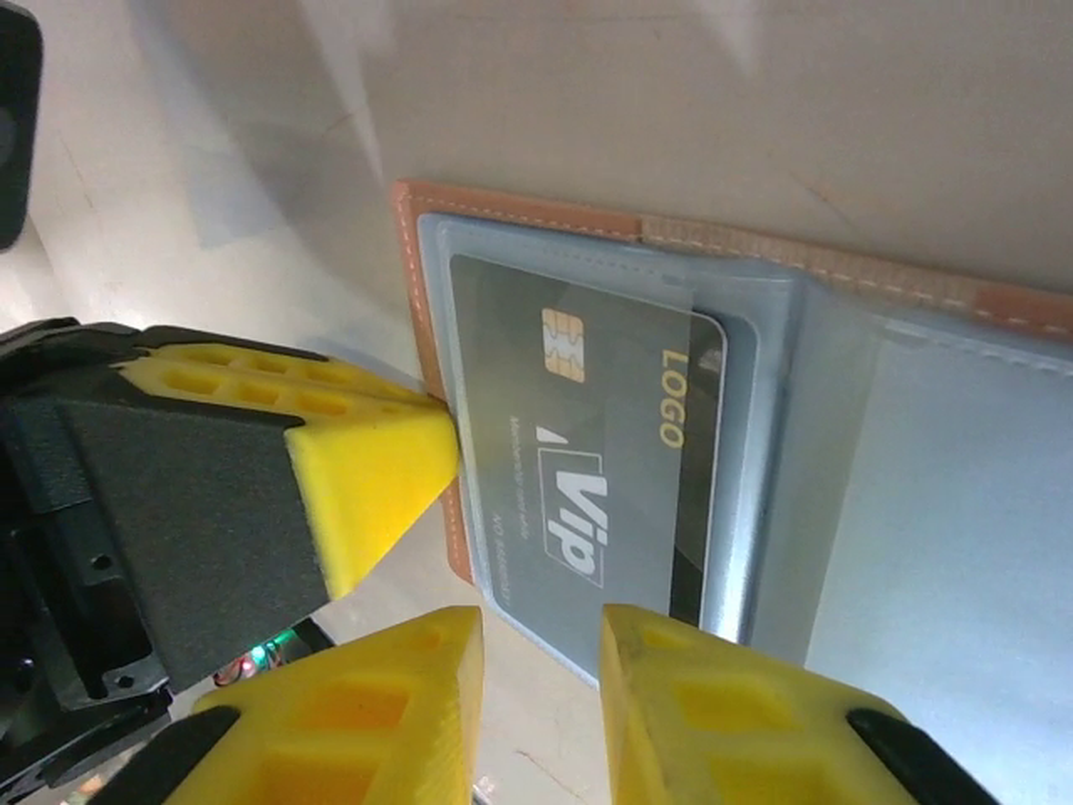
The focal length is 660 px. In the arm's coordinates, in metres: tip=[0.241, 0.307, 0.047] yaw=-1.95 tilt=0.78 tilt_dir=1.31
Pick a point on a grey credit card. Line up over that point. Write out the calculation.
Grey credit card: pixel (579, 472)
Where the gripper would land: (645, 552)
Gap right in the image ≈ -0.015 m
Gap up in the image ≈ 0.009 m
Image right, in the arm's axes = (cos(yaw), sin(yaw)) = (cos(-1.95), sin(-1.95)) = (-0.370, -0.929)
Image up, in the arm's axes = (-sin(yaw), cos(yaw)) = (0.929, -0.370)
Move = gap right × image right + gap up × image up = -0.015 × (-0.370, -0.929) + 0.009 × (0.929, -0.370) = (0.014, 0.011) m
Target = tip + move = (0.241, 0.307) + (0.014, 0.011) = (0.255, 0.318) m
Length of the move = √(0.014² + 0.011²) = 0.018 m
Lined up before the move (within 0.02 m)? 0.018 < 0.02, so yes
